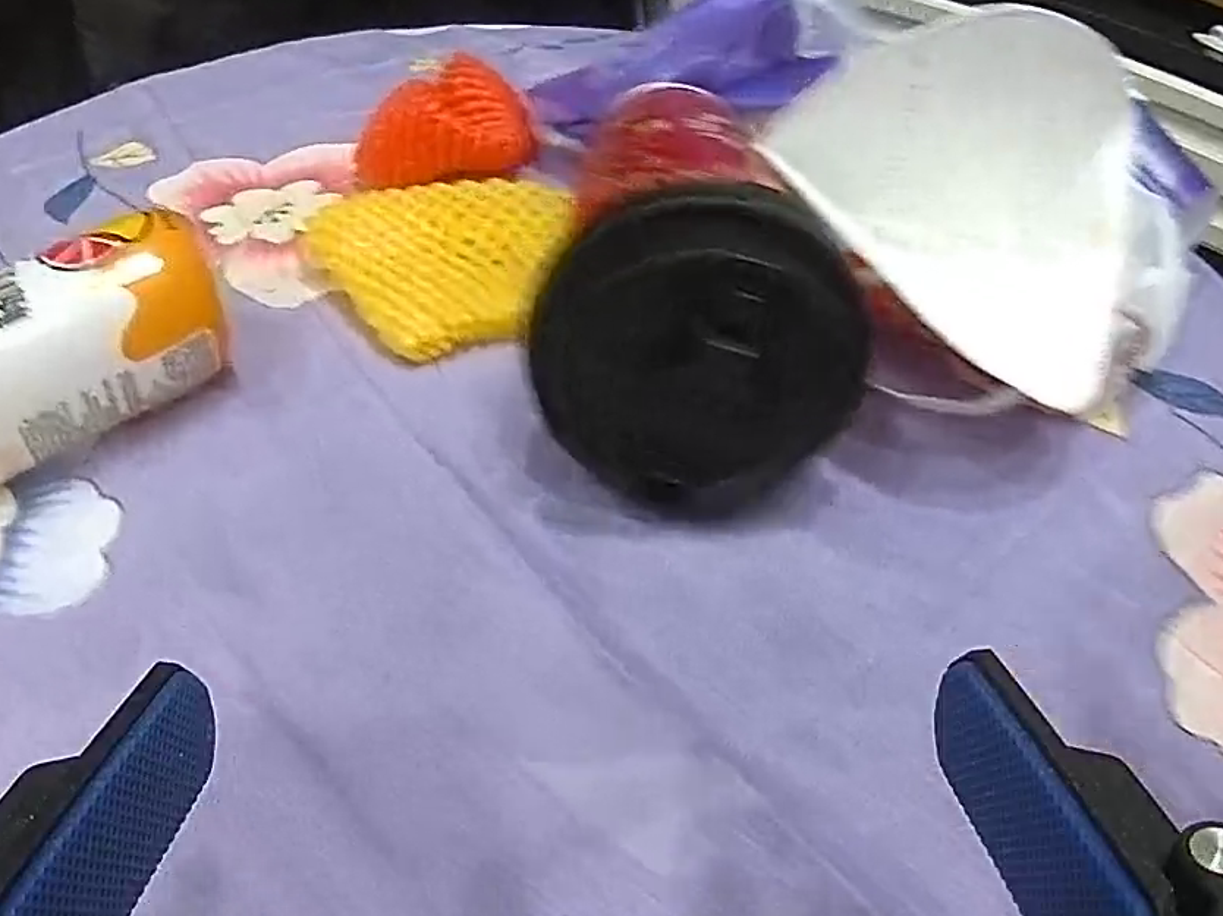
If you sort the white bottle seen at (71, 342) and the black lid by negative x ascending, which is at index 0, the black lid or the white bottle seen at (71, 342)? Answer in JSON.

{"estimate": "the black lid"}

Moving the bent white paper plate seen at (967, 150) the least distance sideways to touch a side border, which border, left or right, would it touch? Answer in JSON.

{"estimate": "right"}

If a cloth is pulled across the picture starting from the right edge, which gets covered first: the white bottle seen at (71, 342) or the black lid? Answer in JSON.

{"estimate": "the black lid"}

